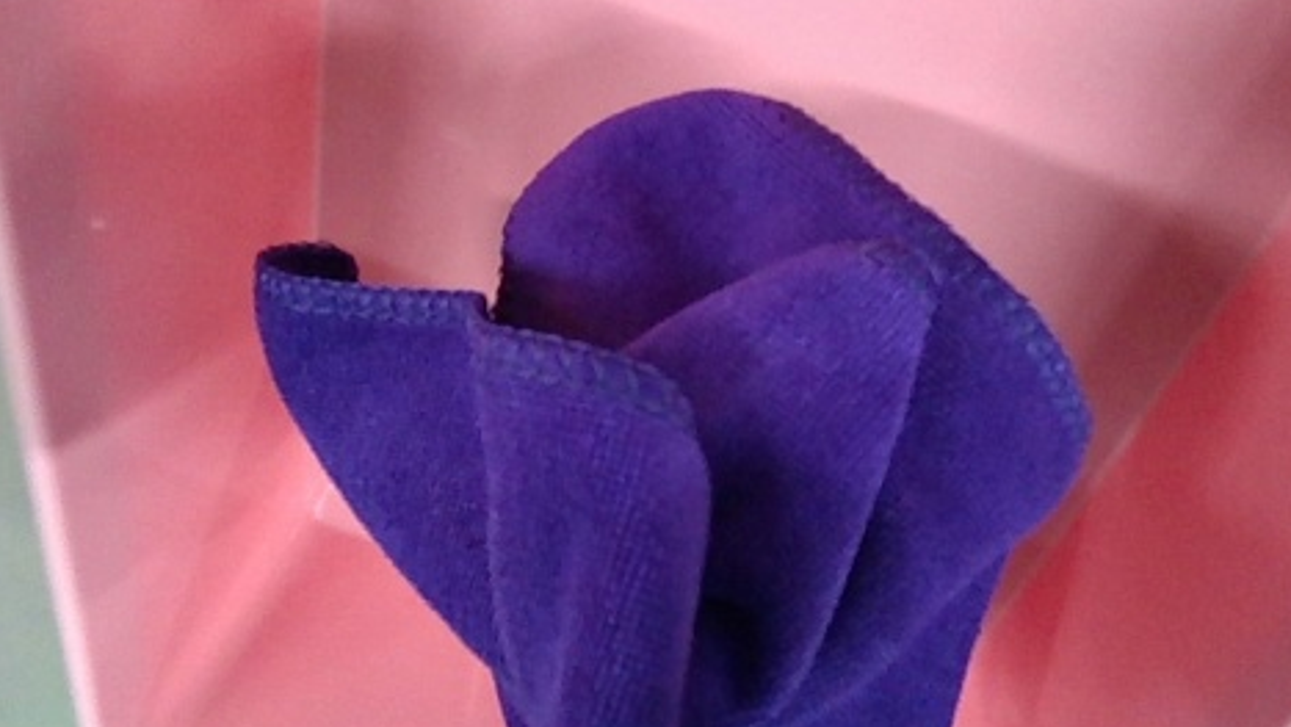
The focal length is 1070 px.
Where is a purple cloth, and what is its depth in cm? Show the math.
Position in the image: (769, 507)
Edges: (450, 626), (1041, 323)
Apparent size = √((1041 − 450)² + (626 − 323)²) = 664 px
Physical size ≈ 9.9 cm
Distance = focal length × physical size ÷ apparent size = 1070 × 9.9 ÷ 664 = 16.0 cm
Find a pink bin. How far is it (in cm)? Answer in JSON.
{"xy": [1206, 15], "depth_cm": 21.3}
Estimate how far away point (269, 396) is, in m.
0.28
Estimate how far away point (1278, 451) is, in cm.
21.3
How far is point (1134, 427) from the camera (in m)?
0.27
